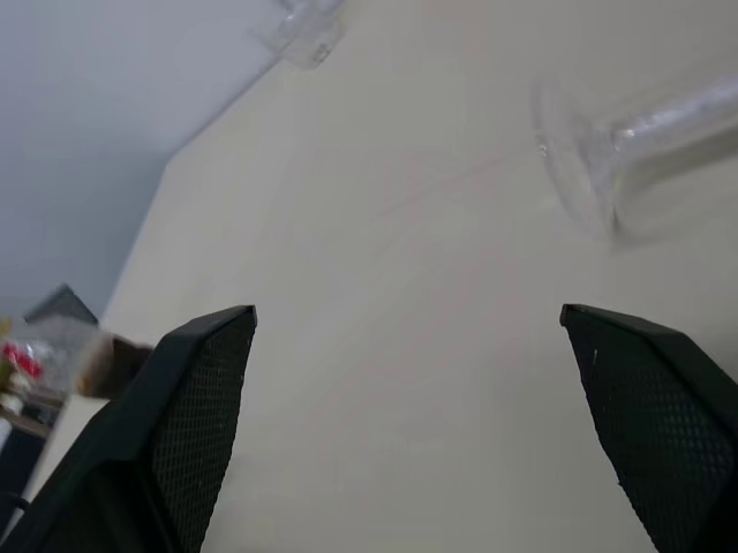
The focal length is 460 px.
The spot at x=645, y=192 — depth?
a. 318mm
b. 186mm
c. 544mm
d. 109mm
b. 186mm
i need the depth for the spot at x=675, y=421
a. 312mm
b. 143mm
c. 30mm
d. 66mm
d. 66mm
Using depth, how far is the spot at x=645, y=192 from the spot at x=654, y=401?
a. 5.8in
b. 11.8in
a. 5.8in
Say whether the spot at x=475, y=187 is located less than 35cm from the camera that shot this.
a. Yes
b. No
a. Yes
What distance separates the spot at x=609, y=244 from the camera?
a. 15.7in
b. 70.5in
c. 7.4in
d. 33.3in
c. 7.4in
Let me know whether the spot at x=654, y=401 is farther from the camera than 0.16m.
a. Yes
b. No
b. No
